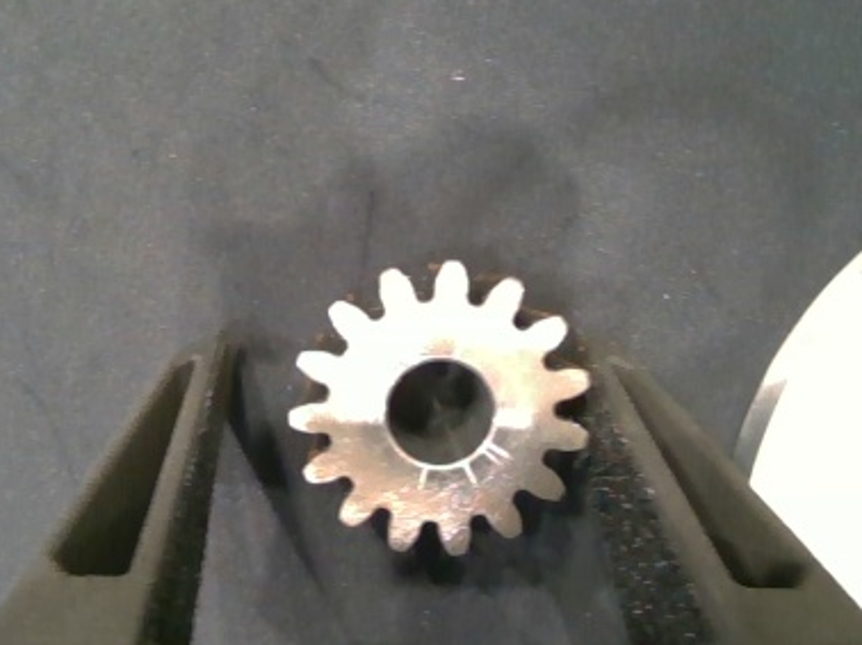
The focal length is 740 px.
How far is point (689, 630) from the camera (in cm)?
7.8
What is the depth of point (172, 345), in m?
0.129
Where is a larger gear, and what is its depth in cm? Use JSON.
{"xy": [441, 425], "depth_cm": 12.3}
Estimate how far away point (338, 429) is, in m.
0.116
